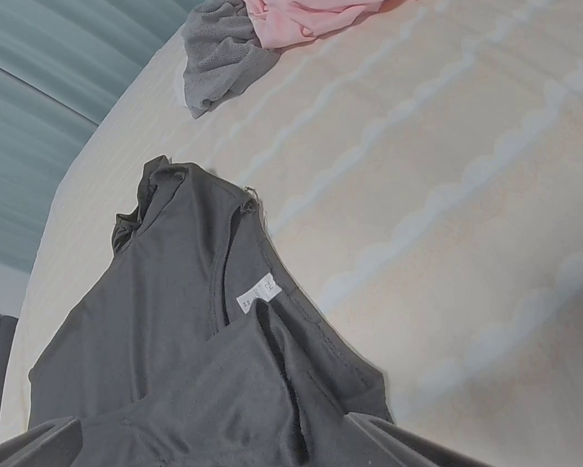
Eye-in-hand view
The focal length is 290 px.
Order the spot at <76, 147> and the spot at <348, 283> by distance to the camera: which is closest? spot at <348, 283>
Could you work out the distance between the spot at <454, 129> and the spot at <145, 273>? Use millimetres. 314
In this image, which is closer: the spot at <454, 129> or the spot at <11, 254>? spot at <454, 129>
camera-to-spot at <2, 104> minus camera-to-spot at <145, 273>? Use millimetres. 719
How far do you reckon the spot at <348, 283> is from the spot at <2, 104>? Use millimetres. 1934
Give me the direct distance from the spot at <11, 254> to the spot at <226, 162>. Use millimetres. 2679
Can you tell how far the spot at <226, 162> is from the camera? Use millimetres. 310
